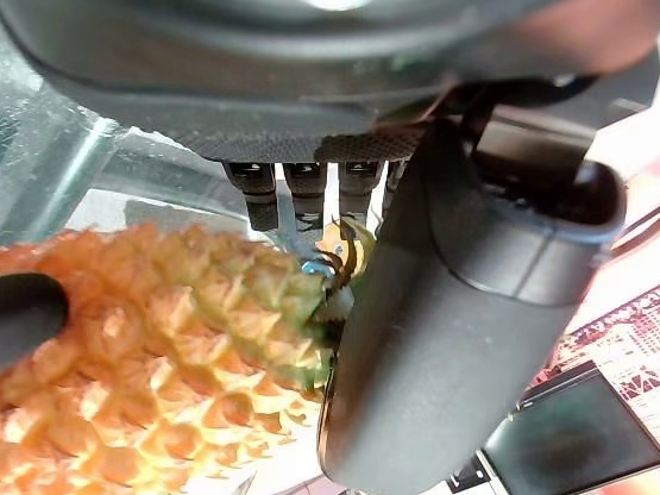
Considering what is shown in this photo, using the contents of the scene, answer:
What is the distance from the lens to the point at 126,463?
0.317 ft

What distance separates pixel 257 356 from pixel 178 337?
23 millimetres

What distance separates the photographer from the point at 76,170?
1.035ft

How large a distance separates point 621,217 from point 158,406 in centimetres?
10.9

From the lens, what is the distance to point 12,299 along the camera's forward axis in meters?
0.092

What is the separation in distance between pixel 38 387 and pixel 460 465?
0.367 feet

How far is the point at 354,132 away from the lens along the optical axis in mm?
68

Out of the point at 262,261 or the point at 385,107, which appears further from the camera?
the point at 262,261

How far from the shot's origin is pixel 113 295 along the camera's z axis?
107mm

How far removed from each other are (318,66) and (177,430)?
0.100 meters

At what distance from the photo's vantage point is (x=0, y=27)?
218mm

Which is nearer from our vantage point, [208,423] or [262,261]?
[208,423]

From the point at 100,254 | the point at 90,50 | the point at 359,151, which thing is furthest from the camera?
the point at 100,254

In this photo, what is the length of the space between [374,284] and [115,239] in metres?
0.100

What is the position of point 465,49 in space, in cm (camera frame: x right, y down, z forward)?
(1.7, -2.5, 4.7)

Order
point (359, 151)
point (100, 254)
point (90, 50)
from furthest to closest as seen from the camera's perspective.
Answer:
1. point (100, 254)
2. point (359, 151)
3. point (90, 50)

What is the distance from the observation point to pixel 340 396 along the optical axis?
0.276 feet

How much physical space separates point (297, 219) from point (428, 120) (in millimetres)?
109

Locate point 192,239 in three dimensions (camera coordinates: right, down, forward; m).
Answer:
(-0.047, -0.002, 0.124)

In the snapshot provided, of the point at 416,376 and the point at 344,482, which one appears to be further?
the point at 344,482

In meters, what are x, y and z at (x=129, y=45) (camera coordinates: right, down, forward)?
(-0.026, -0.026, 0.048)

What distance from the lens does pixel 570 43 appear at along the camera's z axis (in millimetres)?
45

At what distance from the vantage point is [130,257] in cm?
11.6
